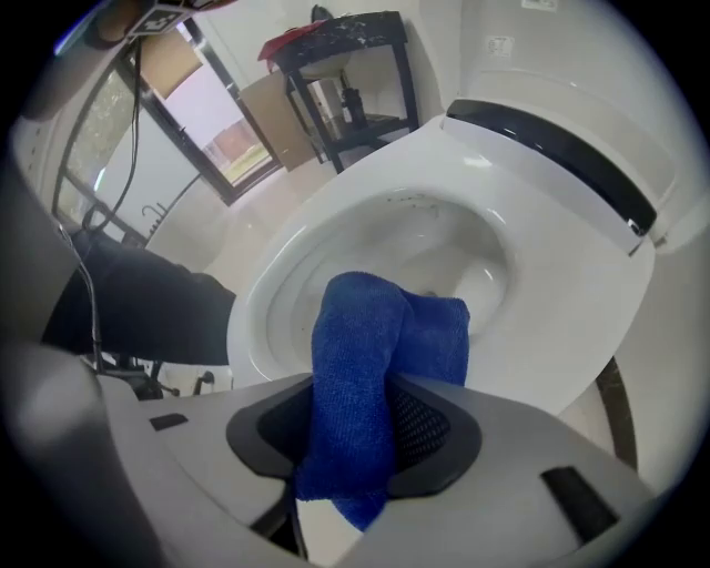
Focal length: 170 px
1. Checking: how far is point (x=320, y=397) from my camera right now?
Point (x=320, y=397) appears at a camera distance of 8 centimeters.
